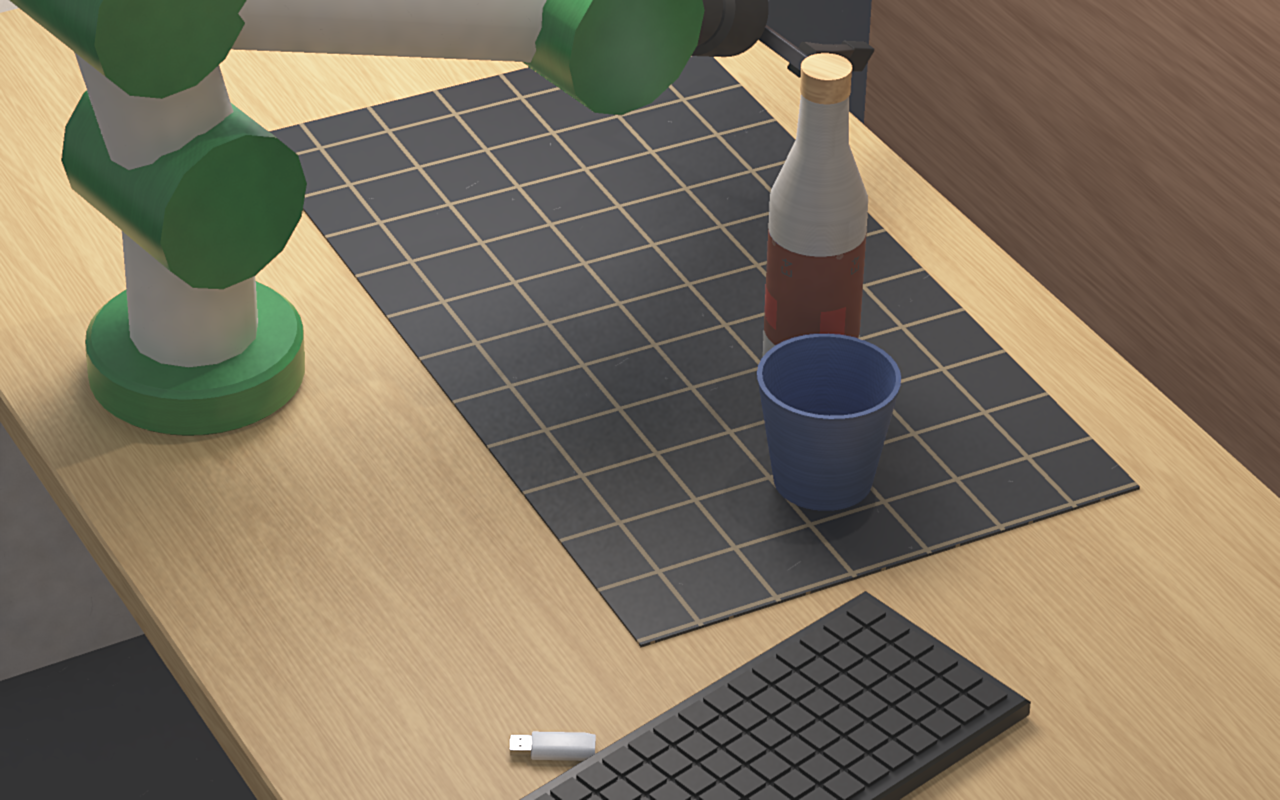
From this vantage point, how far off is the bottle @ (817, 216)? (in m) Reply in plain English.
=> 2.18 m, roughly.
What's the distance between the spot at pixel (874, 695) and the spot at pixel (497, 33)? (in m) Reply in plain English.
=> Close to 0.46 m.
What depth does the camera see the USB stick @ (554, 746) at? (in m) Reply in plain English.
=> The camera is 2.00 m from the USB stick @ (554, 746).
